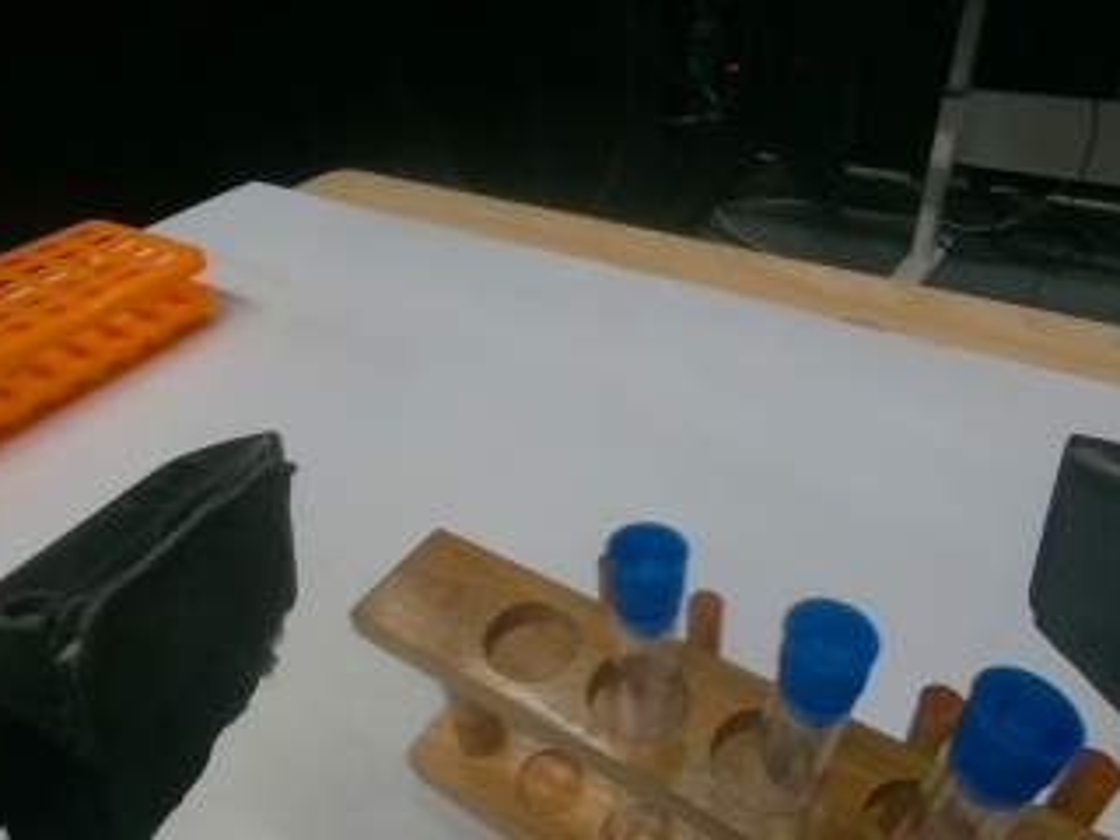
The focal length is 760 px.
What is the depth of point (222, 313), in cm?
50.1
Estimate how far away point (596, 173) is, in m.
1.655
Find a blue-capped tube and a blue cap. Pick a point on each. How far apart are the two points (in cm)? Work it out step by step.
Blue-capped tube: pixel (827, 642), depth ≈ 13.0 cm
Blue cap: pixel (1020, 726), depth ≈ 11.5 cm
Difference in the image plane ≈ 2.6 cm
Depth difference = 13.0 − 11.5 = 1.5 cm
Straight-line distance = √(difference in the image plane² + depth difference²) = √(2.6² + 1.5²) = 3.0 cm
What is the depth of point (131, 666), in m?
0.062
